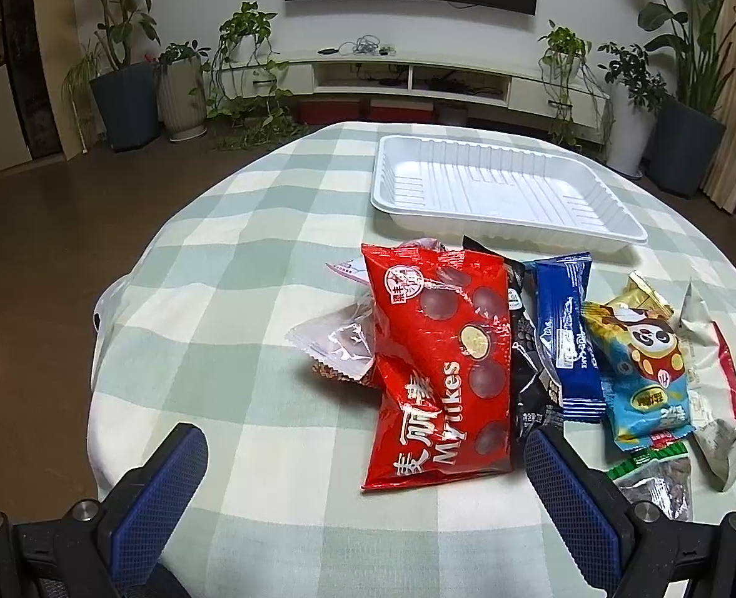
Find a blue cake pack and give the pixel.
(x=568, y=329)

Find a gold wrapper. Give the pixel, then the depth in mm.
(x=646, y=292), 280 mm

What is the depth value of the surface at (x=416, y=275)?
200 mm

Does this frame include the black packet? (Y/N)
Y

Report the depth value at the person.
I can't find the person in this picture.

